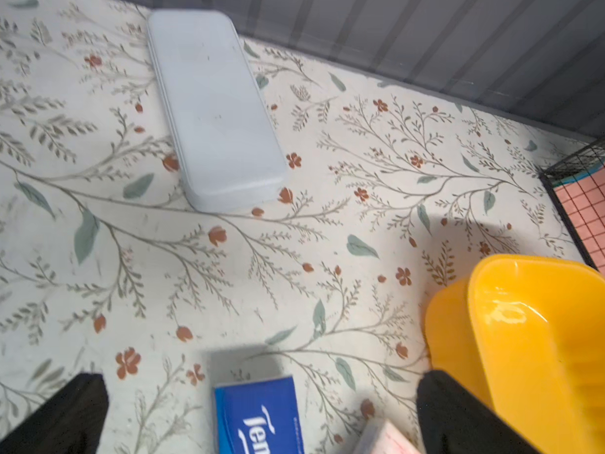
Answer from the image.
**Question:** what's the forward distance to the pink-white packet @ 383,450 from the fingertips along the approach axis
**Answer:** 5.8 centimeters

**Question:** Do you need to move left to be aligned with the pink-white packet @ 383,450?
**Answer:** nope

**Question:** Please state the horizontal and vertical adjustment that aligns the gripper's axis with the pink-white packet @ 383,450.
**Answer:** right 8.0 centimeters; down 13.8 centimeters

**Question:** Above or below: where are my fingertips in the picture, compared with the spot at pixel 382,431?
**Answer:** above

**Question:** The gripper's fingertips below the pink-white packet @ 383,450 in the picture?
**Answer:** nope

